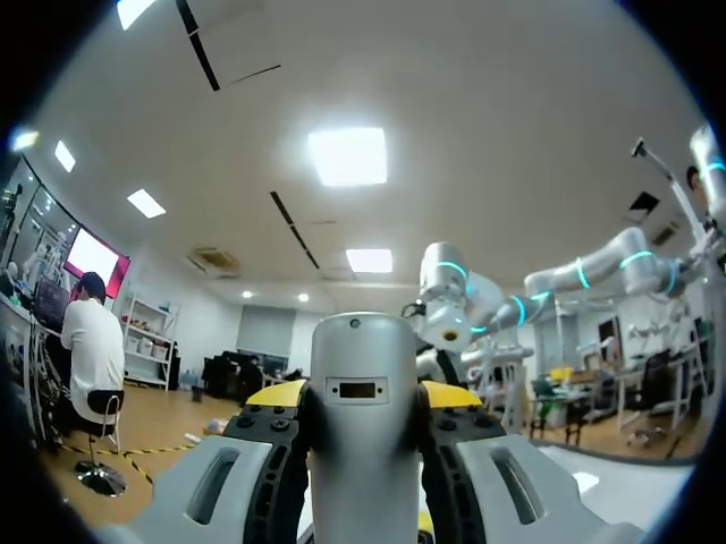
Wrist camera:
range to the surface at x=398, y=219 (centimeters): 258.1
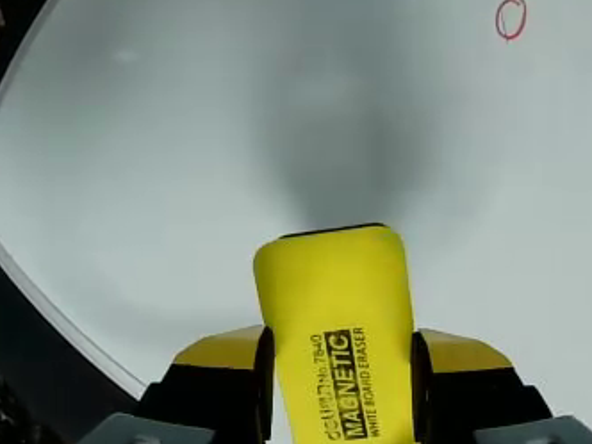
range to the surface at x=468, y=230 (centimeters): 20.2
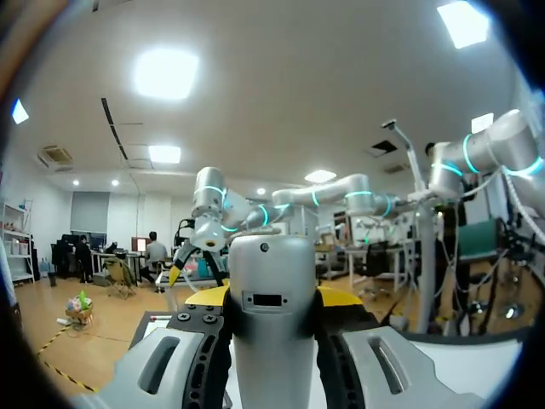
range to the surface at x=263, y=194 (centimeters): 530.9
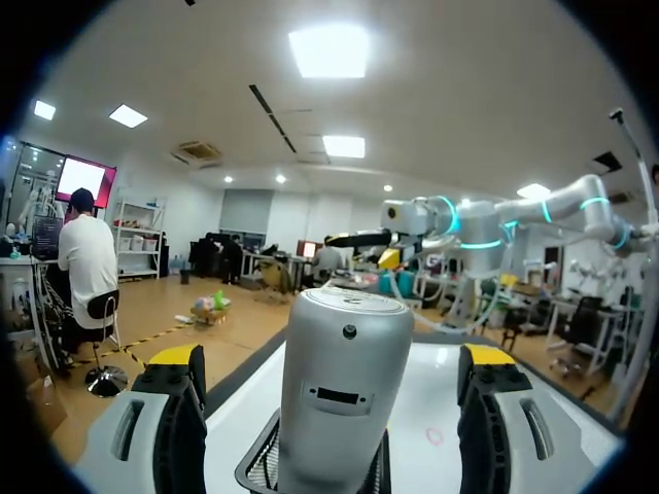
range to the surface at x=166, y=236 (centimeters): 384.9
